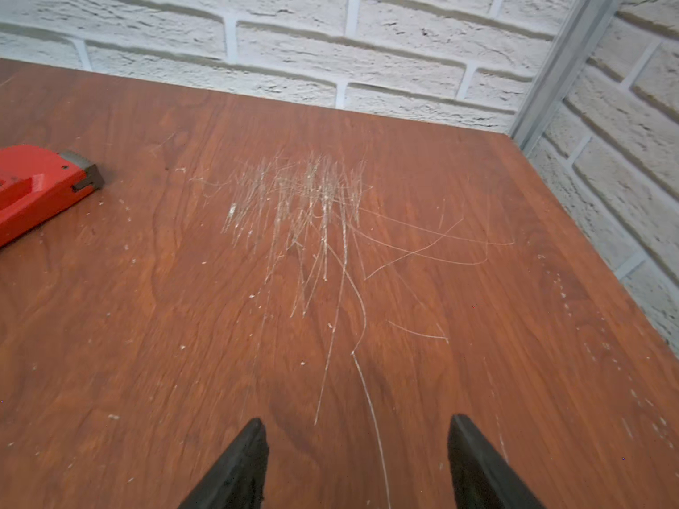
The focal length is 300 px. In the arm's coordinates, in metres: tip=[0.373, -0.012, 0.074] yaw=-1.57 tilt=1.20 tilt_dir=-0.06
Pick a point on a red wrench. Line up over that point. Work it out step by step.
Red wrench: pixel (16, 195)
Spot straight below the gripper: (332, 473)
Error right in the image ≈ -0.218 m
Error up in the image ≈ 0.139 m
Image right, in the arm's axes = (cos(yaw), sin(yaw)) = (cos(-1.57), sin(-1.57)) = (0.001, -1.000)
Image up, in the arm's axes = (-sin(yaw), cos(yaw)) = (1.000, 0.001)
Move = error right × image right + error up × image up = -0.218 × (0.001, -1.000) + 0.139 × (1.000, 0.001) = (0.139, 0.218) m
New position = tip + move = (0.373, -0.012) + (0.139, 0.218) = (0.512, 0.206) m
Length of the move = √(0.139² + 0.218²) = 0.259 m
Lined up before moving (within 0.02 m)? 0.259 ≥ 0.02, so no
